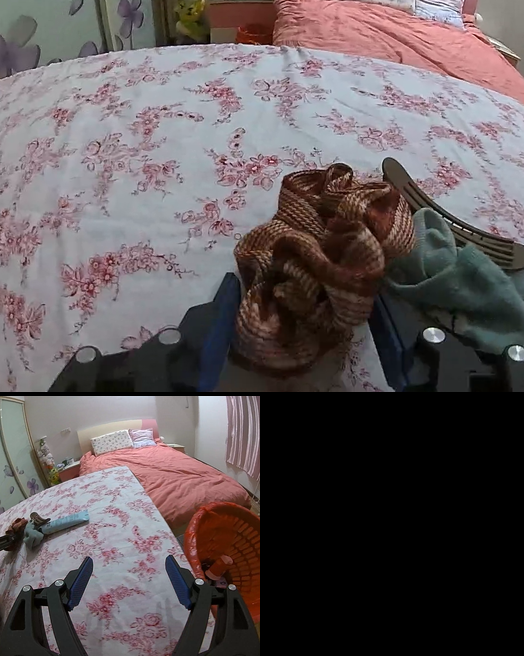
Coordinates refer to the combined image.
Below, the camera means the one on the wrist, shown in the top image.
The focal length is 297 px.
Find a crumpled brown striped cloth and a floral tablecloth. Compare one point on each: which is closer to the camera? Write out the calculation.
Crumpled brown striped cloth: at (319, 265), depth ≈ 9.4 cm
Floral tablecloth: at (111, 165), depth ≈ 16.4 cm
Depths: 9.4 < 16.4
Answer: crumpled brown striped cloth
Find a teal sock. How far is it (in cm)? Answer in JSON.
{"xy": [459, 280], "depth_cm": 10.8}
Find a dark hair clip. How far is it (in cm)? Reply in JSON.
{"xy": [518, 258], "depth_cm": 12.5}
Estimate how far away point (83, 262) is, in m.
0.122
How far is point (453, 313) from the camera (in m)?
0.111
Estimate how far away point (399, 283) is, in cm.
12.1
